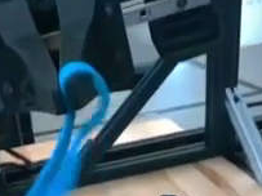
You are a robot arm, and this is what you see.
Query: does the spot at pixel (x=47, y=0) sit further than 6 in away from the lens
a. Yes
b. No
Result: a. Yes
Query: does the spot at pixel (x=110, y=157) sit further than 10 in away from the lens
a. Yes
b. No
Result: a. Yes
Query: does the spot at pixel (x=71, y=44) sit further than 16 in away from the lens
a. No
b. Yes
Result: a. No
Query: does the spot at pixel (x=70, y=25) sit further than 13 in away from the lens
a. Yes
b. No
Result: b. No
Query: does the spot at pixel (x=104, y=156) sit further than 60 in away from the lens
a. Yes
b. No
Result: b. No
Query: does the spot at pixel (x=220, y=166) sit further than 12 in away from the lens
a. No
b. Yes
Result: b. Yes
